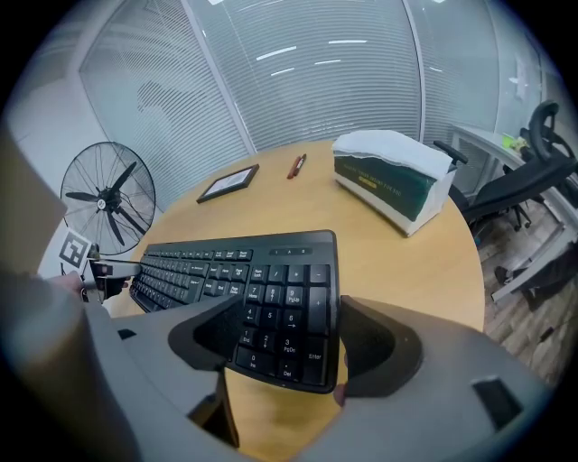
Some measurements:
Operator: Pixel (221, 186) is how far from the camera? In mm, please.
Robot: 422 mm.
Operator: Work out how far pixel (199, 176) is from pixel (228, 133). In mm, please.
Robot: 379 mm.
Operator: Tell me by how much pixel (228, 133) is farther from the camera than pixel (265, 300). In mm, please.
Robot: 529 mm.
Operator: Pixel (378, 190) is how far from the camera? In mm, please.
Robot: 147 mm.
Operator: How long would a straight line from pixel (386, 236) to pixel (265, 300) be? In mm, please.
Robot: 151 mm.
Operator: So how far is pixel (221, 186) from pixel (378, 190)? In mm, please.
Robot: 449 mm.
